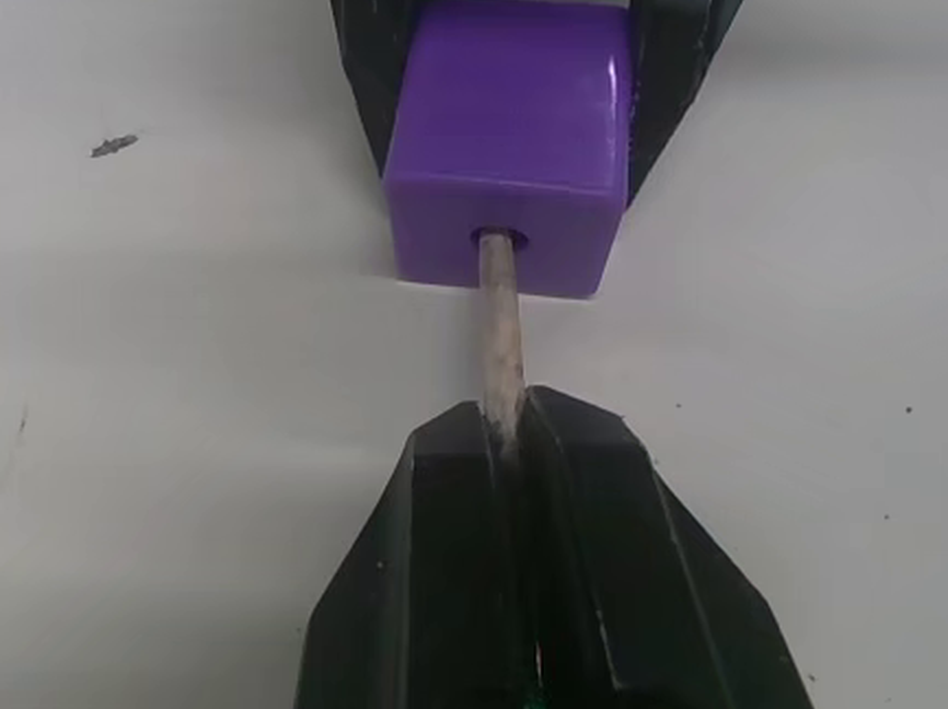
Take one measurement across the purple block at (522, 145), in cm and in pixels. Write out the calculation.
True span ≈ 2.8 cm
Endpoints: (393, 135), (626, 154)
Span in pixels = √((626 − 393)² + (154 − 135)²) = 234 px
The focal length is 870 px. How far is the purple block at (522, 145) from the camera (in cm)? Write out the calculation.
Distance = focal length × true span / span in pixels = 870 × 2.8 / 234 = 10.4 cm
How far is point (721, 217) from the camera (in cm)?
12.6
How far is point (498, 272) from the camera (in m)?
0.11
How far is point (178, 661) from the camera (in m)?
0.11
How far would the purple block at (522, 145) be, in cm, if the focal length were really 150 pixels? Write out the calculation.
Distance = focal length × true span / span in pixels = 150 × 2.8 / 234 = 1.8 cm
